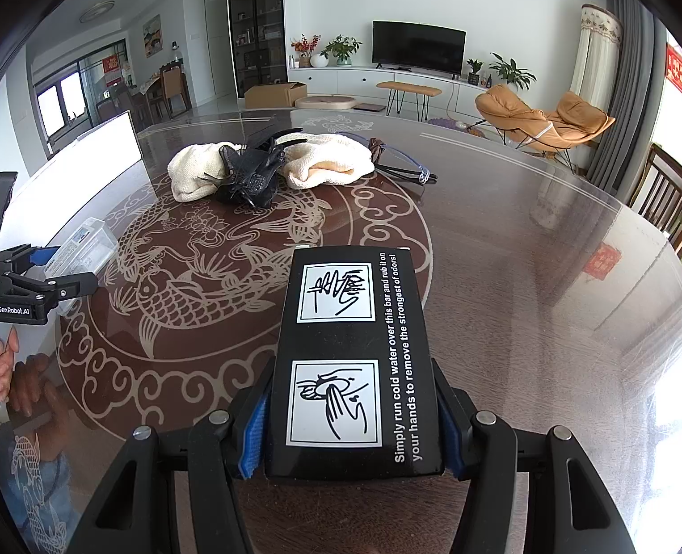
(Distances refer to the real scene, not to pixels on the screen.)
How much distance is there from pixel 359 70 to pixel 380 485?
2981 millimetres

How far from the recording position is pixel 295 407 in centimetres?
8.2

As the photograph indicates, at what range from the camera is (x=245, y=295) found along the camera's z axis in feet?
0.51

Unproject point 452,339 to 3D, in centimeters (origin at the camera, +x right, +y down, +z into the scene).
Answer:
(5.9, 3.2, 13.4)

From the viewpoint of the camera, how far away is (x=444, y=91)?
1.97 metres

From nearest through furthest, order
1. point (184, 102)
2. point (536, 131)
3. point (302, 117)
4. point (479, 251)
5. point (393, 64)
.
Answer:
point (479, 251) → point (302, 117) → point (536, 131) → point (393, 64) → point (184, 102)

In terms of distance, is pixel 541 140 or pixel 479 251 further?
pixel 541 140

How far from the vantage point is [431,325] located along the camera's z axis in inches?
5.54

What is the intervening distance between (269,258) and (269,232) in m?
0.03

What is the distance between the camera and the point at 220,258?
18.0 centimetres

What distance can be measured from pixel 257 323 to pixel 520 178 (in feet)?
1.07

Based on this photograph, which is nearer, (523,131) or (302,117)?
(302,117)

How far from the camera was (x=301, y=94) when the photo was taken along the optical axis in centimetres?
242.2

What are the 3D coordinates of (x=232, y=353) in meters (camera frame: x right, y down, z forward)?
(-0.057, 0.039, 0.131)

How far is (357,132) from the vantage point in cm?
34.3

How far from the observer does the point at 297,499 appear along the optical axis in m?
0.09

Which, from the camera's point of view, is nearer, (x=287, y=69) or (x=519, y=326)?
(x=519, y=326)

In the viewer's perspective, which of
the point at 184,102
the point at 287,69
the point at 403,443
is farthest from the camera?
the point at 184,102

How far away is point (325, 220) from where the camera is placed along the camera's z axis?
0.667ft

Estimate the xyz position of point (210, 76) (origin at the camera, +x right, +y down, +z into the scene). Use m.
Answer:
(-2.217, -3.437, 3.351)

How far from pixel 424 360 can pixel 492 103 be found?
6.243 feet

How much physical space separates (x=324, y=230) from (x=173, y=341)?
0.12 metres

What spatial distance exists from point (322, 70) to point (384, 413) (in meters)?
3.15
